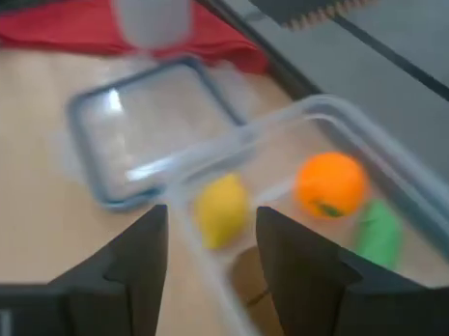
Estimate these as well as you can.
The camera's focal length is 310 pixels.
**Determine if the end effector, advanced 5 cm along its pointing direction, would still be short of the tupperware. Return a boolean.**
True

**What about the yellow lemon, within 30 cm of the jaw tips? Return a boolean.**
True

**In this picture, the tupperware is left of the gripper or right?**
Right

